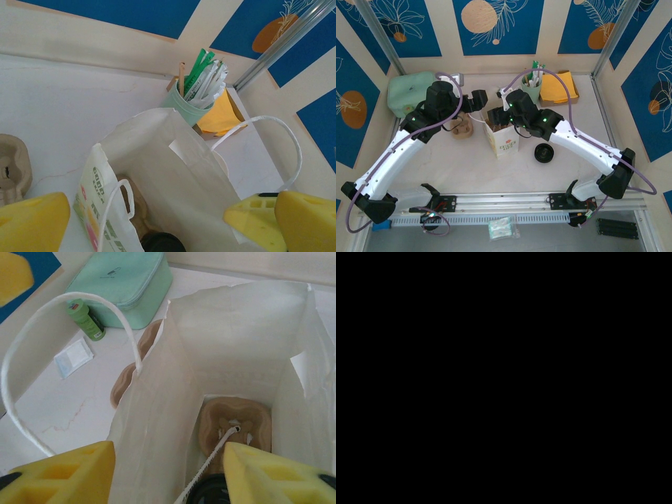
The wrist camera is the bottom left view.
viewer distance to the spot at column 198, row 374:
28.6 cm
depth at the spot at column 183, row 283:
58.7 cm
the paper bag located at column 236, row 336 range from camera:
20.1 cm
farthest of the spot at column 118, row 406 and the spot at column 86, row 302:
the spot at column 86, row 302
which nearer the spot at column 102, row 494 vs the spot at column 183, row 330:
the spot at column 102, row 494
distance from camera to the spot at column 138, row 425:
16.9 cm
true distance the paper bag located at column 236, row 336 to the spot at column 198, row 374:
9.5 cm
